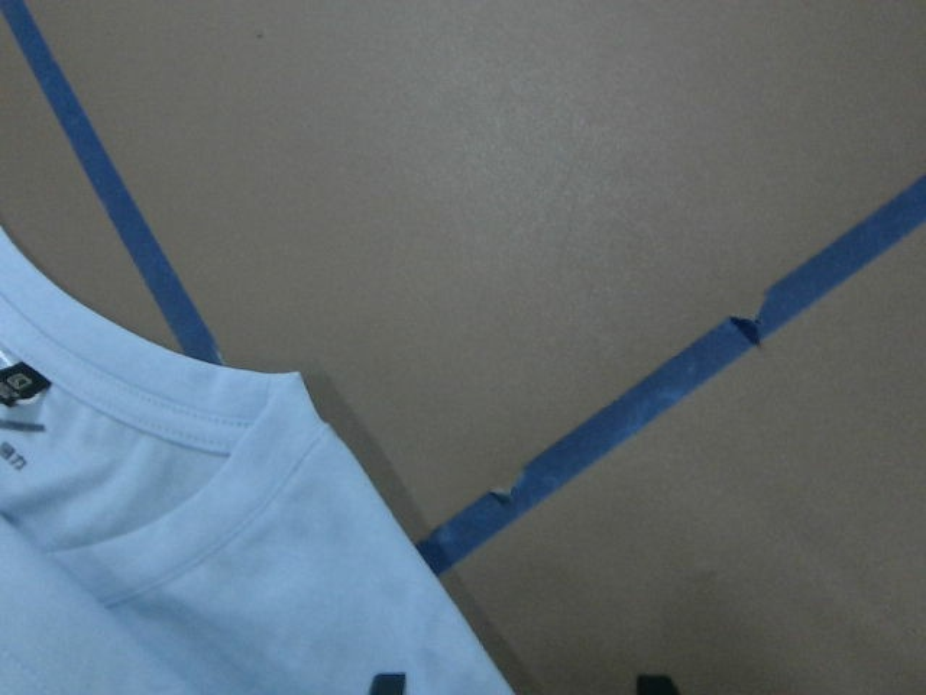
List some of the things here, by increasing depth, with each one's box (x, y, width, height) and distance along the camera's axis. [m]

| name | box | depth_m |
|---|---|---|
| blue tape strip | [417, 177, 509, 398] | 0.176 |
| light blue t-shirt | [0, 229, 511, 466] | 0.191 |
| blue tape strip | [0, 0, 221, 363] | 0.211 |

